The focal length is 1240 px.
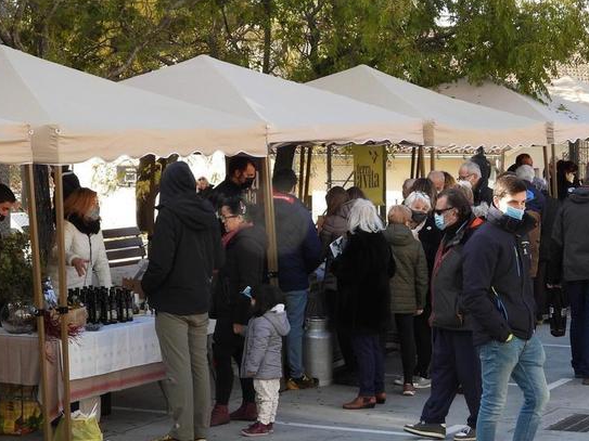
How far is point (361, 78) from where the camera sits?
13.8 meters

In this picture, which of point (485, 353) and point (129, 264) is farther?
point (129, 264)

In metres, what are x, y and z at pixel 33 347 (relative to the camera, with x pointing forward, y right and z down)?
(8.11, -1.72, 0.84)

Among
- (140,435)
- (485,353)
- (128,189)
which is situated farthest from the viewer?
(128,189)

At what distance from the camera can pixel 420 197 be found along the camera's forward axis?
1093cm

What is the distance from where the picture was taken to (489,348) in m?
6.78

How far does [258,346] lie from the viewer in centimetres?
856

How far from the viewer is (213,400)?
9884 millimetres

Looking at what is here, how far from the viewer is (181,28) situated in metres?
17.3

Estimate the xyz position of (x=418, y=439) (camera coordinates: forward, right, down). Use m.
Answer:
(8.63, 0.86, 1.52)

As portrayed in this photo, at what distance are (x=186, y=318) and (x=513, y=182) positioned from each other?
2465 millimetres

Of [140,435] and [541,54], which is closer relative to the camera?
[140,435]

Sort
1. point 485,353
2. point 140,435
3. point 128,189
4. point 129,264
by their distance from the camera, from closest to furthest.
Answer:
point 485,353 < point 140,435 < point 129,264 < point 128,189

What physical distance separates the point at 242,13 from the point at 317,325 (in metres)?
8.37

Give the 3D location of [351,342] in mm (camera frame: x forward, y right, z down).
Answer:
(9663, 447, 953)

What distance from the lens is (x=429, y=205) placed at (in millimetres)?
10924

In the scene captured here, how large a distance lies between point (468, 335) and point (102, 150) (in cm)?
270

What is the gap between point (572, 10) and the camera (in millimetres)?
18839

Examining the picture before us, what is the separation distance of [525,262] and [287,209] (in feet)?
11.5

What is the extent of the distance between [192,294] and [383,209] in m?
8.21

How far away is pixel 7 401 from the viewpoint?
8543 millimetres

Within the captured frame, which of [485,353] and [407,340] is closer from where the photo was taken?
[485,353]

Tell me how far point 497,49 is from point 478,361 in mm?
10892
